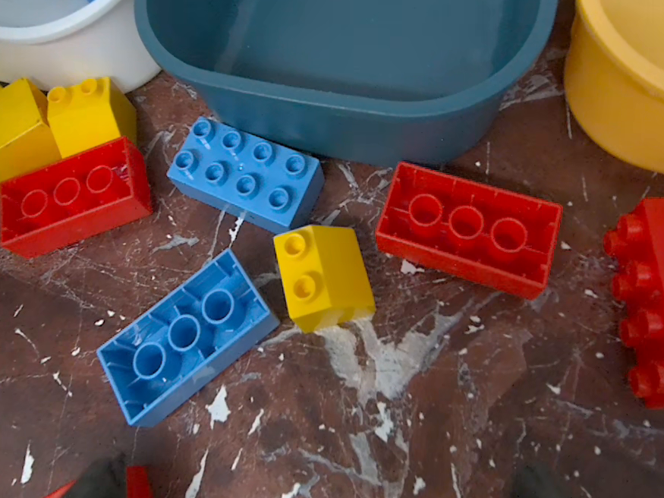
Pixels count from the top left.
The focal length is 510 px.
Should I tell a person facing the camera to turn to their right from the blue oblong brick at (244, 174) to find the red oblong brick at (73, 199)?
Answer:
Yes.
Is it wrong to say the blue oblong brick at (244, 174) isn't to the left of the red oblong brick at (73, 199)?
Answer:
No.
